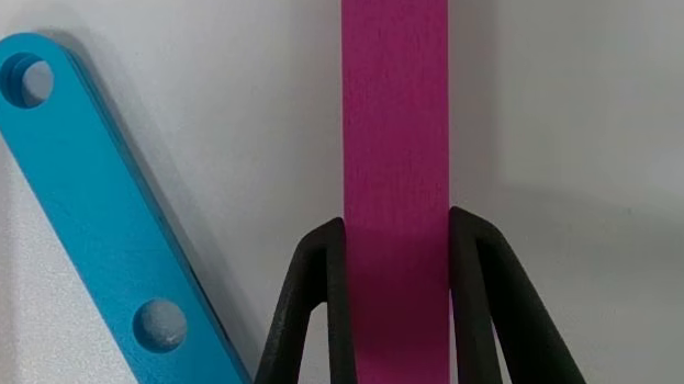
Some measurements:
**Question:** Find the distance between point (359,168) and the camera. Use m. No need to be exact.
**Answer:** 0.12

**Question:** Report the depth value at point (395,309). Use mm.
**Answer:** 120

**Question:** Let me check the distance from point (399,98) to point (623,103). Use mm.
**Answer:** 42

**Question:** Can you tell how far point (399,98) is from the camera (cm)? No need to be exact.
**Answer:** 12

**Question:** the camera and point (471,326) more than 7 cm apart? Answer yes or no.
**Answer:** Yes.

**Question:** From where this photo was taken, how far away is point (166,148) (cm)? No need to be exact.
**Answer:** 14

